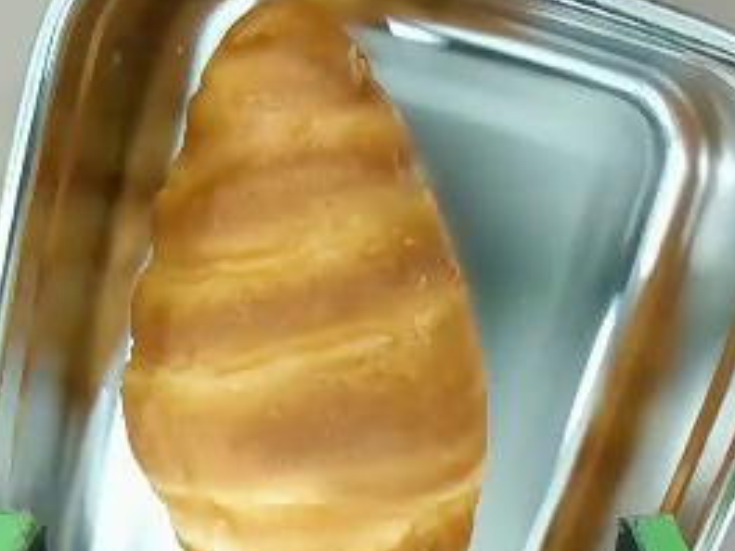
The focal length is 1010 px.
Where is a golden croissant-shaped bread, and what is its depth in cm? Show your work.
Position in the image: (307, 416)
Endpoints: (135, 331), (481, 367)
Apparent size = √((481 − 135)² + (367 − 331)²) = 348 px
Real size ≈ 6.3 cm
Distance = focal length × real size ÷ apparent size = 1010 × 6.3 ÷ 348 = 18.3 cm
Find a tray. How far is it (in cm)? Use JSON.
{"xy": [636, 179], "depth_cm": 19.5}
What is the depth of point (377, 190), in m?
0.173
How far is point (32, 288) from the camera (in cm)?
16.6
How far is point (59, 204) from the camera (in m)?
0.168
